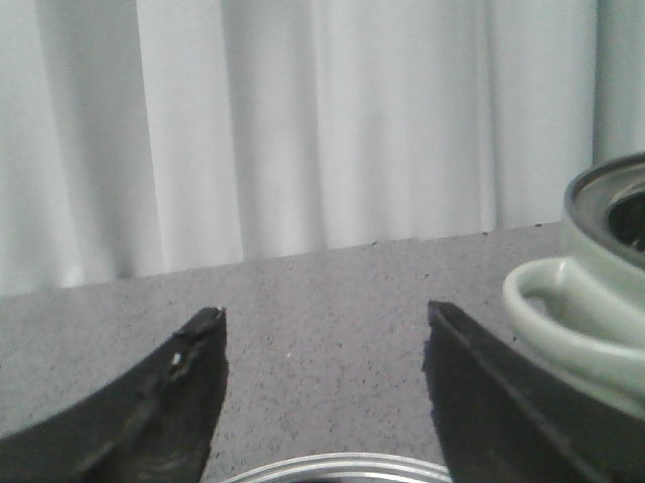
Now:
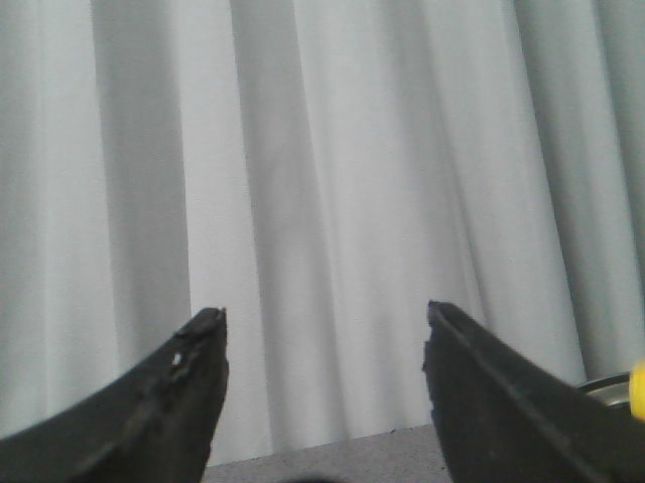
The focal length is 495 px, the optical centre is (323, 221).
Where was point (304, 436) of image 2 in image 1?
[279, 243]
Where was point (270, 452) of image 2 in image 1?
[241, 258]
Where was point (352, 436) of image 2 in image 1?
[330, 246]
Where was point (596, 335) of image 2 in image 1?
[611, 150]
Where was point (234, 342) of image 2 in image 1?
[198, 138]
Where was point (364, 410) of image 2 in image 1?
[345, 220]
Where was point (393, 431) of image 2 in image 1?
[375, 243]
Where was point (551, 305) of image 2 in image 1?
[571, 111]
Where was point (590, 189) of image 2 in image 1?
out of view
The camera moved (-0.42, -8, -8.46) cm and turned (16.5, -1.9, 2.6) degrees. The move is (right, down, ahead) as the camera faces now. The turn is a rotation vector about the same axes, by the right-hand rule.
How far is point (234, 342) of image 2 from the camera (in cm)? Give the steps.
Match in image 1: (198, 138)
Lens distortion: small
With the camera's turn undone = (198, 138) rotated by (-16.5, 1.9, -2.6) degrees = (216, 287)
Disparity in y = 287 - 342 = -55 px
Pixels from centre = 287 - 221 = 66 px
Depth = (focal length · move down - pixels from centre · move ahead) / disparity = (495 · (-8) - 66 · (-8.46)) / (-55) = (-3960 - (-558.36)) / (-55) = -3401.64 / (-55) = 61.8 cm
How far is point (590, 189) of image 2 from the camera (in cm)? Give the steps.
Match in image 1: out of view, so can't triangulate
Estimated depth ≈ 63.6 cm
